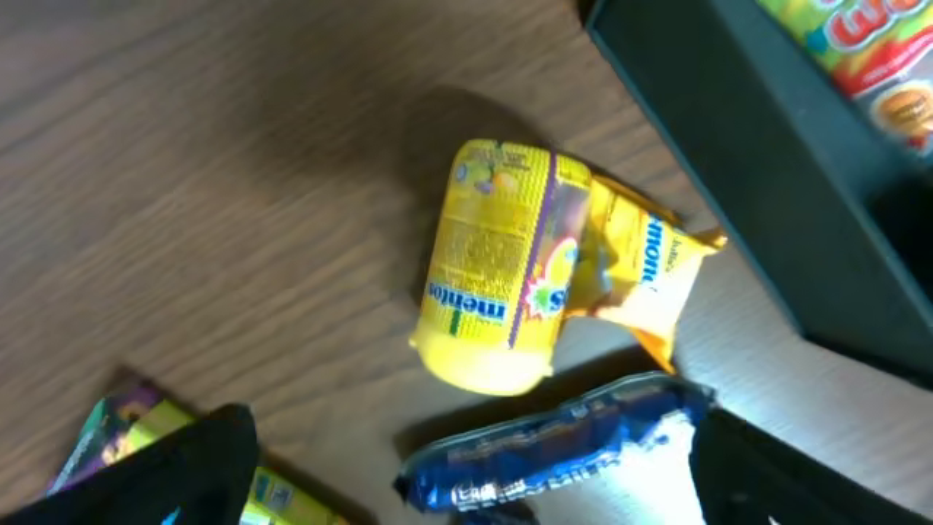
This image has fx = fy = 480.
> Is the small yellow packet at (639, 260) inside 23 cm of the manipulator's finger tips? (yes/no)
Yes
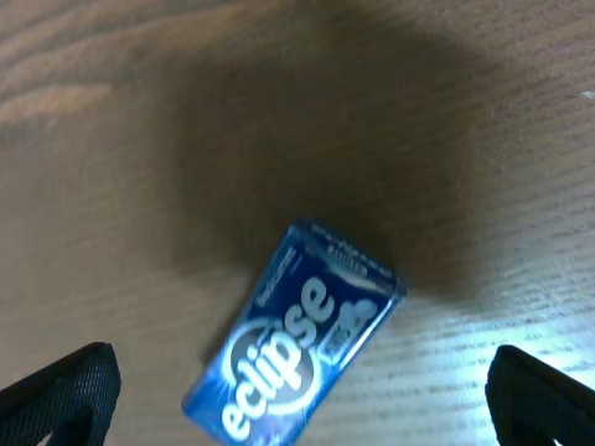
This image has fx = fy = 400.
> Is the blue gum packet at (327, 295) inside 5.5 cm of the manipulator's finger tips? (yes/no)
Yes
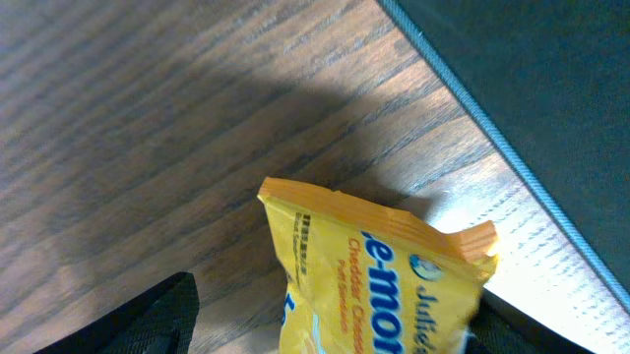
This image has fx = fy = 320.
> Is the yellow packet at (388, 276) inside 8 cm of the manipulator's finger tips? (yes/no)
Yes
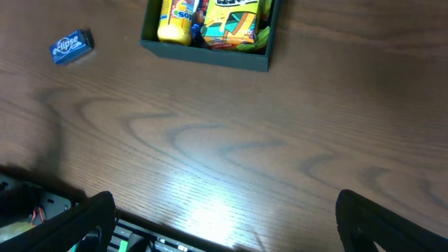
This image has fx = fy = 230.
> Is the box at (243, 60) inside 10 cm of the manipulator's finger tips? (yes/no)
No
